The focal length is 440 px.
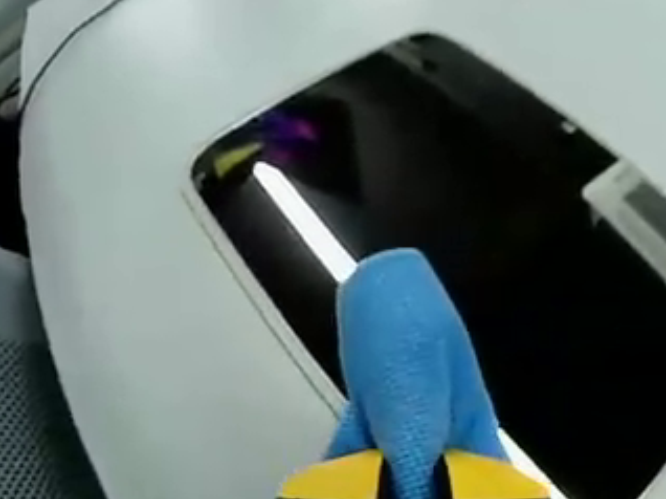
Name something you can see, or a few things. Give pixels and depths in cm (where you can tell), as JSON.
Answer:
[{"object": "mirror", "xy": [491, 248]}, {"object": "blue cloth", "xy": [415, 374], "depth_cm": 11.1}]

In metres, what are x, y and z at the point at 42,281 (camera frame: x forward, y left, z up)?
(0.190, 0.149, -0.016)

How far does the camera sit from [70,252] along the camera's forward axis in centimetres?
19.4

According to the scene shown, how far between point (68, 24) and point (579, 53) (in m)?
0.455

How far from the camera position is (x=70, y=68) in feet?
0.965

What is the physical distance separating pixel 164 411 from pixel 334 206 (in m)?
0.104

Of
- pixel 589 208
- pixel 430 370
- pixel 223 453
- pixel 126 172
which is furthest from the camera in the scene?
pixel 126 172

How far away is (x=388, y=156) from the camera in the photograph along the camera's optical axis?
186 mm

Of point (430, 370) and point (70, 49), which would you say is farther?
point (70, 49)

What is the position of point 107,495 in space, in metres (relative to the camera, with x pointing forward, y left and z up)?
(0.134, 0.089, -0.092)

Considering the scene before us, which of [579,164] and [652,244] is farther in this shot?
[579,164]

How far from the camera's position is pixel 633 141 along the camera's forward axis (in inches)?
7.01

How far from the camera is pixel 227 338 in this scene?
15.9cm

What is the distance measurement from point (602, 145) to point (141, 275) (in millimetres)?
216

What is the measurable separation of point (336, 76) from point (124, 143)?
0.403ft

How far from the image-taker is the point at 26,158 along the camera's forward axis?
246 millimetres

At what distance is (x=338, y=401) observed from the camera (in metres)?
0.140

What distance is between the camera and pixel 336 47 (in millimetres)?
238
